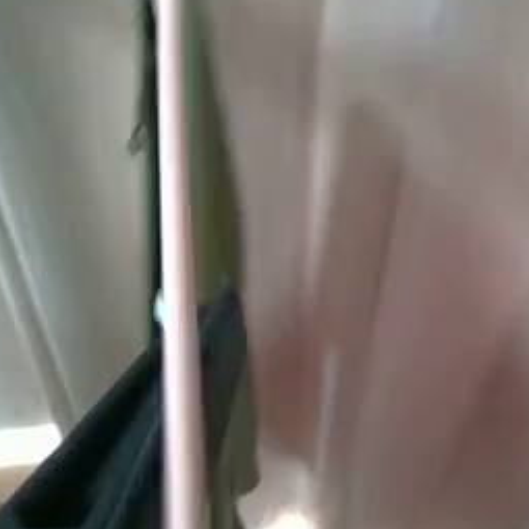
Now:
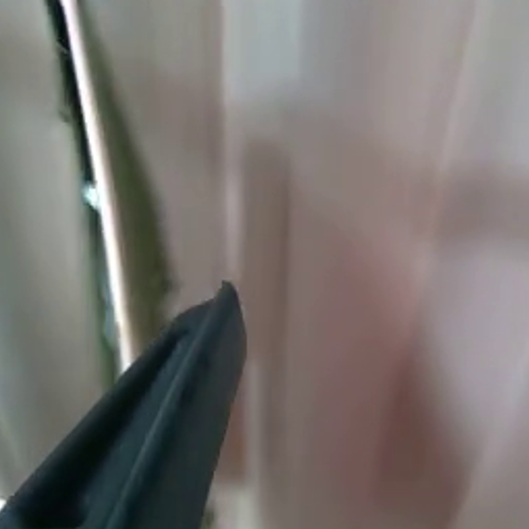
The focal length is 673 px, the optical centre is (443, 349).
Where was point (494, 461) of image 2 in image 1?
out of view
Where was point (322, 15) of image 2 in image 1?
out of view
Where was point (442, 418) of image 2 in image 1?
out of view
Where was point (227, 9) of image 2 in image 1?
out of view
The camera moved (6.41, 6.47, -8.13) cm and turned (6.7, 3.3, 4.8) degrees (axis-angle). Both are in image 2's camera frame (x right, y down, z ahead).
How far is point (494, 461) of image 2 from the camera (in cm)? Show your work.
In image 1: out of view, so can't triangulate
Depth by eye ≈ 78.0 cm
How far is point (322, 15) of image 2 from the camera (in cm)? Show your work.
In image 1: out of view, so can't triangulate
Depth by eye ≈ 46.3 cm
